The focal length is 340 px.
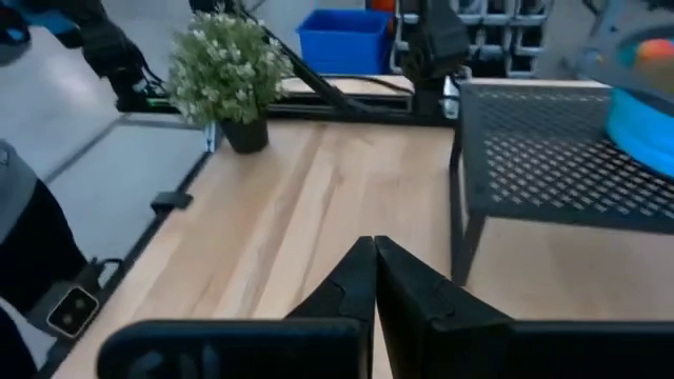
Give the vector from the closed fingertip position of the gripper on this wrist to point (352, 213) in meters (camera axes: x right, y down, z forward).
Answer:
(0.009, 0.012, 0.365)

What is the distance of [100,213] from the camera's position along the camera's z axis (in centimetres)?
174.3

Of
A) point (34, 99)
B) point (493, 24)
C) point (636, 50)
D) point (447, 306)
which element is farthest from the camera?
point (34, 99)

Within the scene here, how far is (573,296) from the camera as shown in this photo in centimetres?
36.3

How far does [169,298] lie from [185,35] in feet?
1.137

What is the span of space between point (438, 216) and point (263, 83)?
1.013ft

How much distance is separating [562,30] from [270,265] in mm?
3336

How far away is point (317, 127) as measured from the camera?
24.82 inches

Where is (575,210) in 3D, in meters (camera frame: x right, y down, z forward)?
(0.194, 0.015, 0.276)

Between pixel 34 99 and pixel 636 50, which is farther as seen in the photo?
pixel 34 99

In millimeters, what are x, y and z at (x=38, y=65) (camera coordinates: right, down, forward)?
(-2838, -1190, 3185)

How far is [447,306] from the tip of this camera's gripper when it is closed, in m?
0.049

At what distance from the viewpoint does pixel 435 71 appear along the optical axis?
1.738ft

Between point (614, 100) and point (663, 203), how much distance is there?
10.1 cm

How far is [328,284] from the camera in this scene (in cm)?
7.1

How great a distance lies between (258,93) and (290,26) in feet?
10.151

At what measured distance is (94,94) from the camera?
270.2cm

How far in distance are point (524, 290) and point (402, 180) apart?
0.216m

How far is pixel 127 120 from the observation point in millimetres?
2403

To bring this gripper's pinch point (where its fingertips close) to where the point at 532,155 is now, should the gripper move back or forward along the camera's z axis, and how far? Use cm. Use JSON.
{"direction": "forward", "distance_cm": 21.8}

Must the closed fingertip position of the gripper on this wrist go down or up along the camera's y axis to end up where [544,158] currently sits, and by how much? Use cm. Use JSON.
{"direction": "up", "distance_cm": 5.0}

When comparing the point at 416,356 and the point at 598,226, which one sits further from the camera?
the point at 598,226

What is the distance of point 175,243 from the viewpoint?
1.510 feet

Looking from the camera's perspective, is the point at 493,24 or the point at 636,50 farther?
the point at 493,24

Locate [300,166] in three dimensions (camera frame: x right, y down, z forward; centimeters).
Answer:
(-6.1, -4.0, 55.4)

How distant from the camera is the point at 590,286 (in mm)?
369

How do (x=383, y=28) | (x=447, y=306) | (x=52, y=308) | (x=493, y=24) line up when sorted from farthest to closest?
1. (x=383, y=28)
2. (x=493, y=24)
3. (x=52, y=308)
4. (x=447, y=306)
